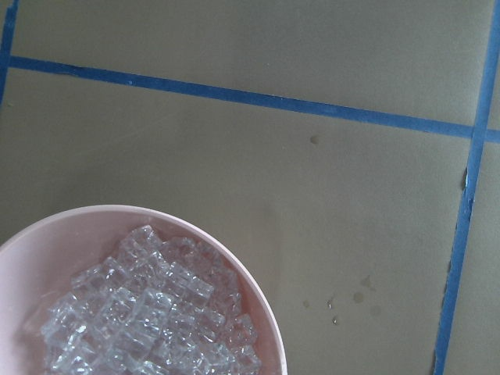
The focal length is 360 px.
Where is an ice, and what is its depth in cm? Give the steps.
Position in the image: (155, 310)
Edges: (58, 300), (241, 300)
Size in pixels = 241 − 58 = 183 px
Physical size ≈ 13.7 cm
Distance = focal length × physical size ÷ size in pixels = 360 × 13.7 ÷ 183 = 27.0 cm
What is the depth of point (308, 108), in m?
0.298
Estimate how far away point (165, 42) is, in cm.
30.3
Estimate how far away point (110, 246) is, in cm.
26.8
